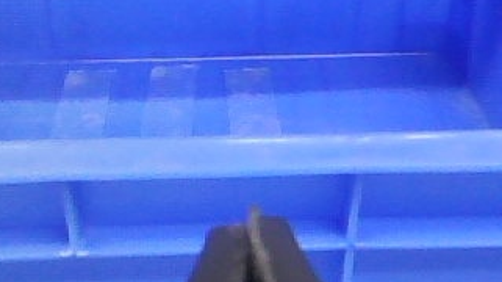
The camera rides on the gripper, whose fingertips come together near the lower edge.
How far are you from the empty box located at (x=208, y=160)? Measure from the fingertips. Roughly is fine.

around 2 in

